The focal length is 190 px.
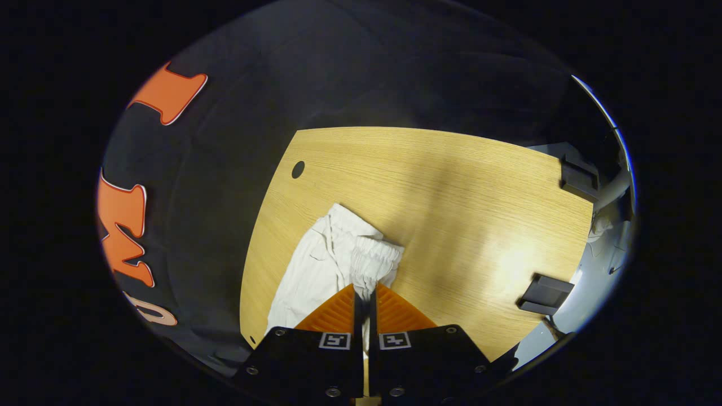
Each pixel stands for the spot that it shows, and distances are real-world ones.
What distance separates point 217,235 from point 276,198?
242mm

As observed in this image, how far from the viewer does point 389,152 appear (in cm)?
31.1

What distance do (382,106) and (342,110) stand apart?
156mm

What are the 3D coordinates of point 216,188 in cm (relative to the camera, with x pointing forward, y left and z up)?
(38.0, 40.8, 6.1)

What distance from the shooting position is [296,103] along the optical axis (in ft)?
1.437

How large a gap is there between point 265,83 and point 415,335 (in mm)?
596

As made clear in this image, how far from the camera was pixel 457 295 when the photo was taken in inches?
7.36

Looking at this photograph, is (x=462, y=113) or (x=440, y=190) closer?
(x=440, y=190)

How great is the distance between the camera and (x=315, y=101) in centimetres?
47.4

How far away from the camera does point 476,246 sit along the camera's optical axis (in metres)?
0.194

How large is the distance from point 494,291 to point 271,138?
2.156ft

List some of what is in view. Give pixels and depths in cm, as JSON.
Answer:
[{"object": "worktop", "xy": [451, 192], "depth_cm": 23.2}, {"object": "trousers", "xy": [333, 259], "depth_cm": 30.2}]

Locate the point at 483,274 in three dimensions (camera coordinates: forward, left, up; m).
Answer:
(0.177, -0.155, -0.097)

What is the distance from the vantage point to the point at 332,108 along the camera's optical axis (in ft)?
1.799

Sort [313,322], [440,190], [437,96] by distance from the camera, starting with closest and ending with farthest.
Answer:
[313,322], [440,190], [437,96]

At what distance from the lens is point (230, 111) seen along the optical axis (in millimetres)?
311

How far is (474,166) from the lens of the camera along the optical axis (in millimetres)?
218

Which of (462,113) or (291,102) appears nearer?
(291,102)
